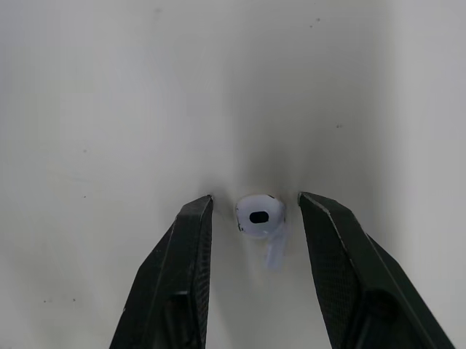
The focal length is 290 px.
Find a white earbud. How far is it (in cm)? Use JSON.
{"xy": [259, 212], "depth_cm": 9.9}
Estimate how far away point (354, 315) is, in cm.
6.1
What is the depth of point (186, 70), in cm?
8.9
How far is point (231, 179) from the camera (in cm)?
10.0
